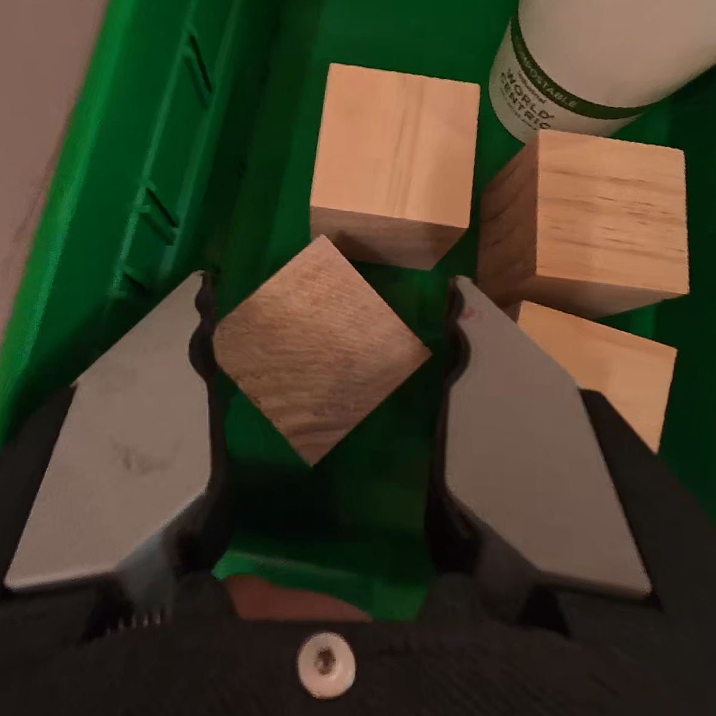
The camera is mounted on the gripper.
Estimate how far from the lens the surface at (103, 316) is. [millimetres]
Around 116 mm.
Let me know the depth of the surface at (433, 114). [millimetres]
Around 156 mm.
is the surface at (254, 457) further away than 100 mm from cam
Yes.
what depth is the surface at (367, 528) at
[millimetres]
Around 194 mm.
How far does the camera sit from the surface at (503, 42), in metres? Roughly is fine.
Around 0.19 m.
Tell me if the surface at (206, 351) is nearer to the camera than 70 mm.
No.
